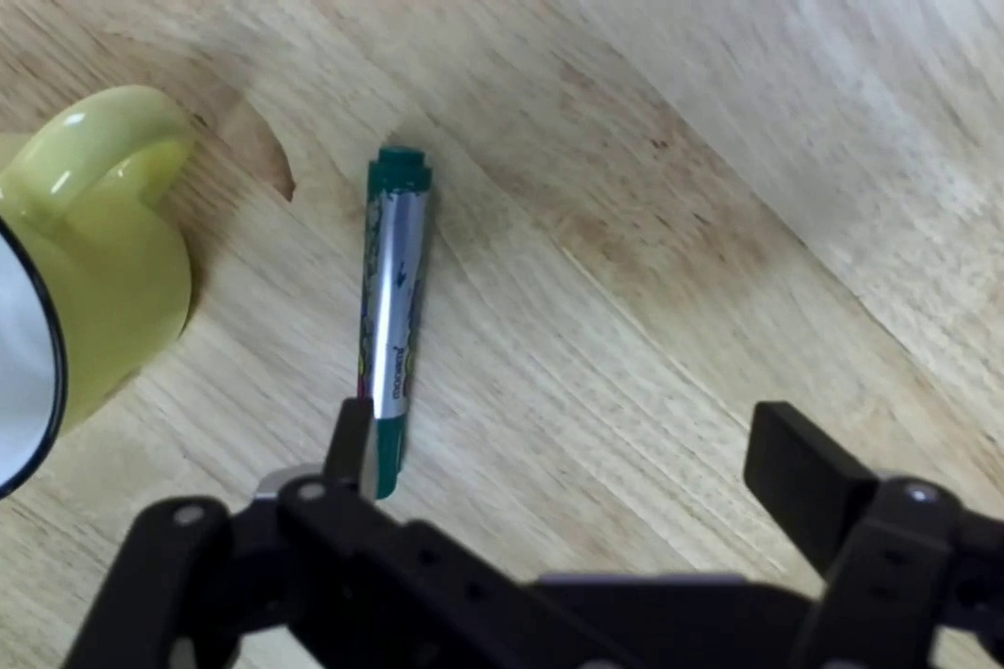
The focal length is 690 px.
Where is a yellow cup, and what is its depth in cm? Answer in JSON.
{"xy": [121, 274], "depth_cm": 18.8}
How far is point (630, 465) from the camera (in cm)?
24.5
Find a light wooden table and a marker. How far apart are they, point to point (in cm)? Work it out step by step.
Light wooden table: at (632, 359), depth ≈ 23.3 cm
Marker: at (394, 301), depth ≈ 21.7 cm
Difference across the image ≈ 8.1 cm
Depth difference = 23.3 - 21.7 = 1.6 cm
Distance = sqrt(difference across the image^2 + depth difference^2) = sqrt(8.1^2 + 1.6^2) = 8.3 cm
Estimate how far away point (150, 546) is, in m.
0.100
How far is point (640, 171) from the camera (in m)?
0.215
